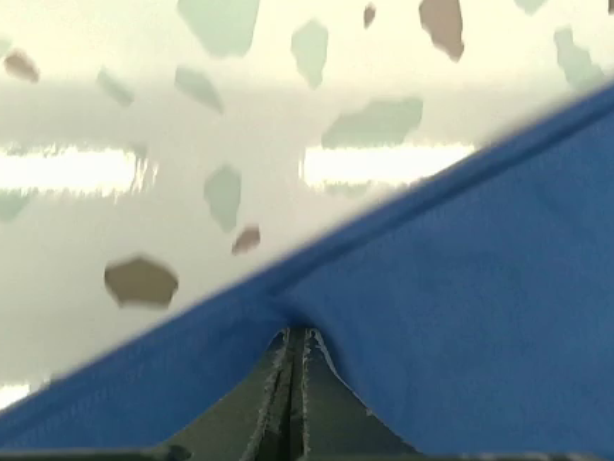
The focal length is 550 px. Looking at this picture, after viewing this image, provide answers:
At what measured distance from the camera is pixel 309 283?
0.15 meters

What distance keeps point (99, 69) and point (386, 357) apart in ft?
0.35

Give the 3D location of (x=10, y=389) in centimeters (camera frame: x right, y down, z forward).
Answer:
(-7.8, 4.2, 14.7)

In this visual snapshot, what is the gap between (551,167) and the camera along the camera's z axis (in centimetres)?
14.9

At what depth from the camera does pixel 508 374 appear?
155 millimetres

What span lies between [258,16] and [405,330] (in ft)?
0.30

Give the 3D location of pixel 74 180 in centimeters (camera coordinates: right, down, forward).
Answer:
(-5.9, -1.3, 14.3)

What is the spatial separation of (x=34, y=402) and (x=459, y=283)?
119 millimetres

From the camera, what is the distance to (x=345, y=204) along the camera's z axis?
150mm

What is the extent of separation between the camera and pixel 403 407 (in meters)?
0.15

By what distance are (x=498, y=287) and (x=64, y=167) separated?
0.394 feet

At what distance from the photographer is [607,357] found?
15.8 centimetres

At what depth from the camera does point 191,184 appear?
14.6cm

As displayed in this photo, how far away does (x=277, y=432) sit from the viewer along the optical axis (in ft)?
0.27

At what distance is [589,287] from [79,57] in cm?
15.1

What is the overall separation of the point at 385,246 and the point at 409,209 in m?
0.01

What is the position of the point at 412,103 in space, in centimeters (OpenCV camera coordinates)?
(2.9, -3.4, 14.9)

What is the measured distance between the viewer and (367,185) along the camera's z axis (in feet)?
0.49
